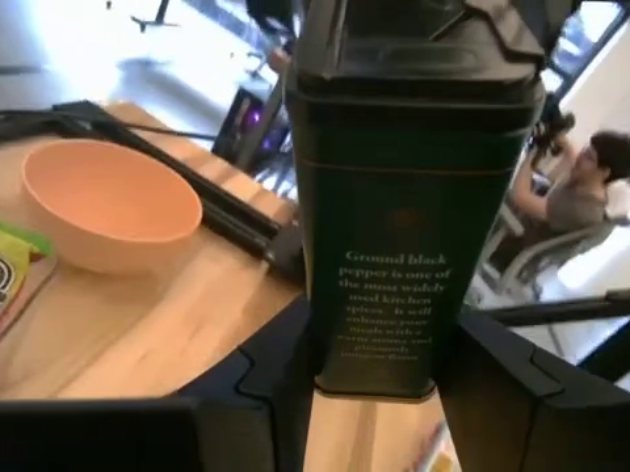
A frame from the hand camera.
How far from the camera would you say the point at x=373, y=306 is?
0.074 m
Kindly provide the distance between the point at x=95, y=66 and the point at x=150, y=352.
2.980 m
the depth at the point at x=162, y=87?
3.041 m
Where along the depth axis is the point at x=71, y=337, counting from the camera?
0.336 m
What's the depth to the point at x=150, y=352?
0.360 m
